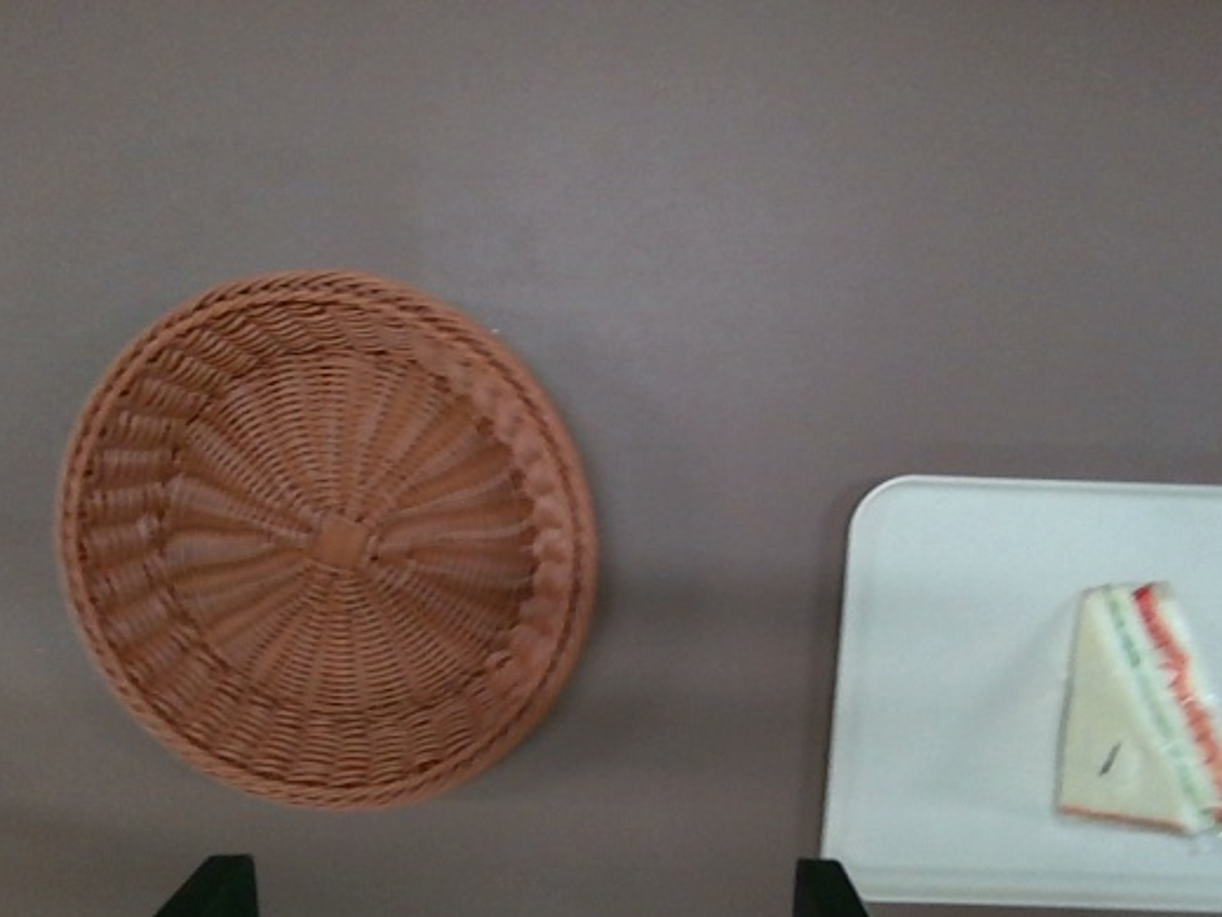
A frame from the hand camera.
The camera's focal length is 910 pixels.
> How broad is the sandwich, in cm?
About 9.0 centimeters across.
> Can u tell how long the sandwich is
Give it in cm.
It comes to about 15.2 centimeters.
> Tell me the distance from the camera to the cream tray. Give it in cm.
About 55.3 centimeters.
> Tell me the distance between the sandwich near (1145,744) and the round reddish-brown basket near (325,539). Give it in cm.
Roughly 51.0 centimeters.
